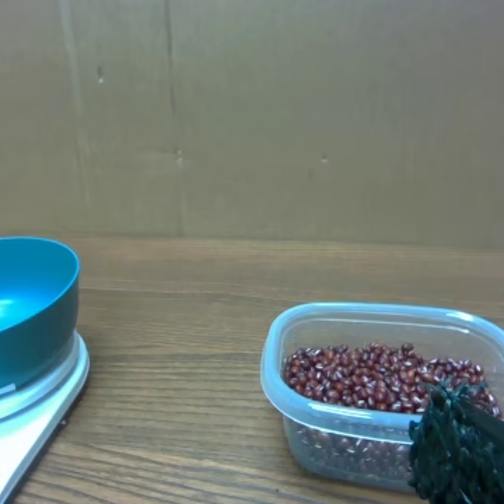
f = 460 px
1. Quick one: is the gripper right or left of the scale near <31, 408> in the frame?
Right
2. Will moving the gripper forward by 0.1 meters overshoot the scale near <31, 408> at the fingertips?
Nope
